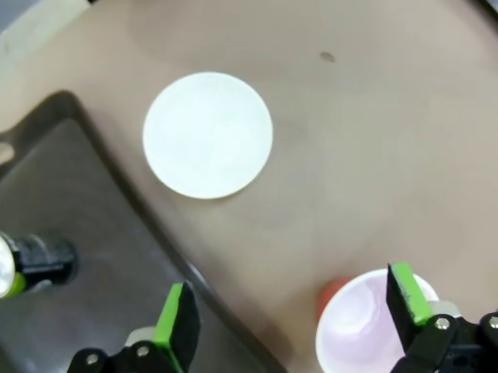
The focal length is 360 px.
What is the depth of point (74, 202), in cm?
32.1
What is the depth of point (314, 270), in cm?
32.6
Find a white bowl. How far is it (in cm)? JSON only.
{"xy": [208, 135], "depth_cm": 30.3}
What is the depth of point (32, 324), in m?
0.285
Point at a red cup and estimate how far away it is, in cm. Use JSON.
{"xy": [375, 332], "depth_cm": 29.7}
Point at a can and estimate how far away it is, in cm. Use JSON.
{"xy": [6, 263], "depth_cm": 19.7}
